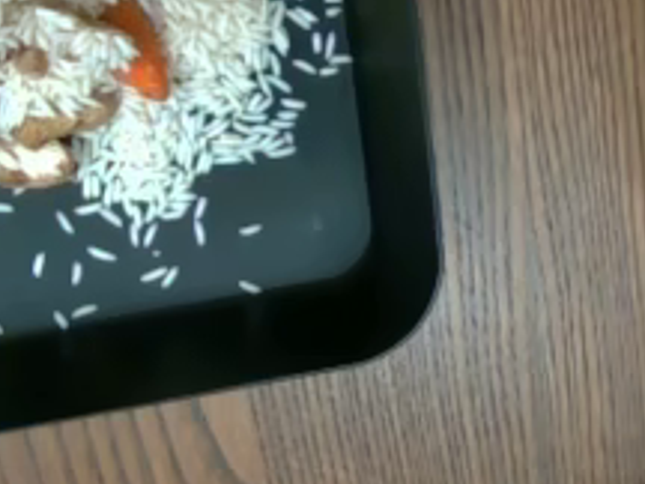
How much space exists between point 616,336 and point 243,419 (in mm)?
116

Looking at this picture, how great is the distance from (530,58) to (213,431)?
0.451ft

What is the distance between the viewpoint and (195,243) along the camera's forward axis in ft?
0.87

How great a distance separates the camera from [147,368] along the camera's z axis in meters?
0.26

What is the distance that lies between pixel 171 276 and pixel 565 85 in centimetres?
12.0

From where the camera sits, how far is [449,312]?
0.28 metres

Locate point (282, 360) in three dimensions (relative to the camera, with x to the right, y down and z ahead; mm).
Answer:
(-10, 31, 258)

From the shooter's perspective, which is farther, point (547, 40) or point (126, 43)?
point (547, 40)

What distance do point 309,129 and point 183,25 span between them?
41 millimetres

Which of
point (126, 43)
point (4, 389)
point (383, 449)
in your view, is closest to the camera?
point (126, 43)

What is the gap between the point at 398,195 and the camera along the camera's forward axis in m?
0.26

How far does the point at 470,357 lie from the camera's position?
0.937 feet

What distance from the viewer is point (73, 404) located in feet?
0.83

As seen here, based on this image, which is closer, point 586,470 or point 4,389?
point 4,389

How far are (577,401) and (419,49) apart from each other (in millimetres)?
125

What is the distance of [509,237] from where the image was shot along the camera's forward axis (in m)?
0.28

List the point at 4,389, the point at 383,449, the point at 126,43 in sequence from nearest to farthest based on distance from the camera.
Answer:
the point at 126,43
the point at 4,389
the point at 383,449

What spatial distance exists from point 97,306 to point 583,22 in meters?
0.15

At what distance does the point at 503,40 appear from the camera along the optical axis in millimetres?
265

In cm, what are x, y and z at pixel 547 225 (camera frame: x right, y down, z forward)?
(6.6, -0.5, 27.9)

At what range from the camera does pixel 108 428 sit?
0.905 ft

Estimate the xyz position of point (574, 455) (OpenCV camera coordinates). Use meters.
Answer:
(0.081, 0.068, 0.298)
